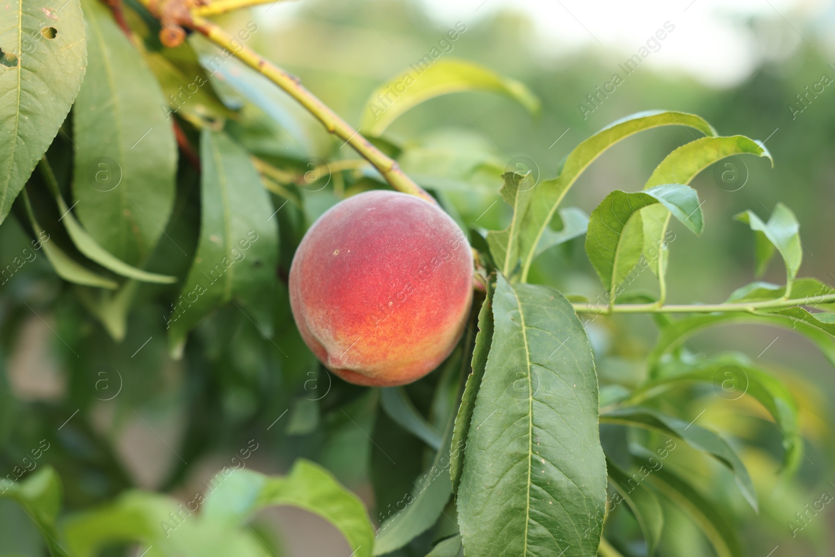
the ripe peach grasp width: 68 millimetres
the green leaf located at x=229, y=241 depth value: 313 millimetres
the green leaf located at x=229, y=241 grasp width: 33 millimetres
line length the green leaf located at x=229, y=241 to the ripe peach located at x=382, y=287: 88 millimetres
